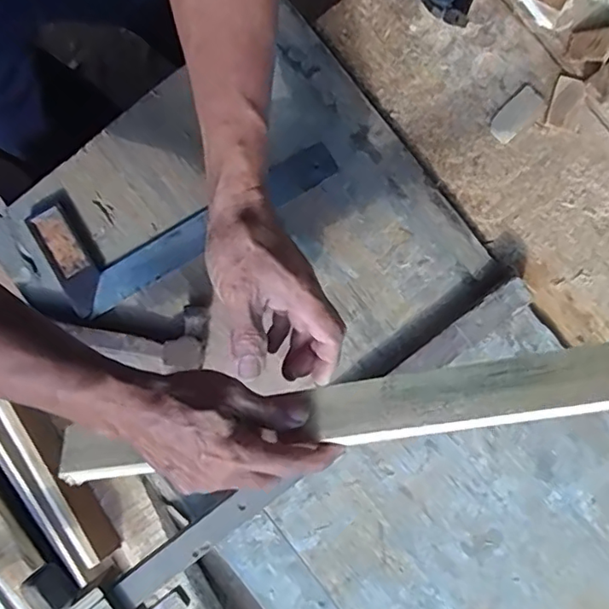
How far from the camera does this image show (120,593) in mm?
552

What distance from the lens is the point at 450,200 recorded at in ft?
1.916

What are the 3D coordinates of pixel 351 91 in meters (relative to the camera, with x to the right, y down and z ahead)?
(0.049, -0.219, 0.576)

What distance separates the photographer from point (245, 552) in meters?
0.582

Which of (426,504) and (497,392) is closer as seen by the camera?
(497,392)

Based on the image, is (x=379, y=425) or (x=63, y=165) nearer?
(x=379, y=425)

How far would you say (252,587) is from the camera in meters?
0.582

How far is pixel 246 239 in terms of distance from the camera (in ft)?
1.175

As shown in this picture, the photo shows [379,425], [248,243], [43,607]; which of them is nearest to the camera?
[248,243]

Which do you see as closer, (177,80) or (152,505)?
(177,80)

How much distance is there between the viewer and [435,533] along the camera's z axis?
0.573 metres

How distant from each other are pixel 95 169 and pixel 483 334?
43.4 centimetres

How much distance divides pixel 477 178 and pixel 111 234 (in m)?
0.387

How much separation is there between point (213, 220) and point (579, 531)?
486 mm

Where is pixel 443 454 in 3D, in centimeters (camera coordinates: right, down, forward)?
(14.2, 15.3, 57.2)

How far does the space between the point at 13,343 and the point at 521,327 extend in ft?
1.503

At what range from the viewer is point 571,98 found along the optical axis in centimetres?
57.8

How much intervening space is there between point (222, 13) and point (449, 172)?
12.05 inches

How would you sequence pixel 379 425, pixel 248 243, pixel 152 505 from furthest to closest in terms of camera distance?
pixel 152 505
pixel 379 425
pixel 248 243

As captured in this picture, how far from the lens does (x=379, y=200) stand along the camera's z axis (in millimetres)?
574

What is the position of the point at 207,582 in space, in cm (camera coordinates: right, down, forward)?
(-12.9, 37.0, 74.6)

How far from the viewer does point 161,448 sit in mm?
386

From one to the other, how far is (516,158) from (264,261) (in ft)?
1.161
